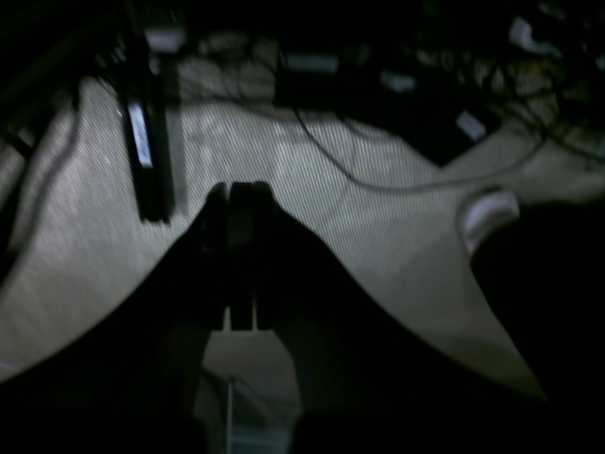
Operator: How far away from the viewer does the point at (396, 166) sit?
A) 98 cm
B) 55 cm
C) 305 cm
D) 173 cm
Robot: B
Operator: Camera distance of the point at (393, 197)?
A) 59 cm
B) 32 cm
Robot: A
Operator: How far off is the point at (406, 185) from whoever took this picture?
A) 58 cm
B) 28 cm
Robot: A
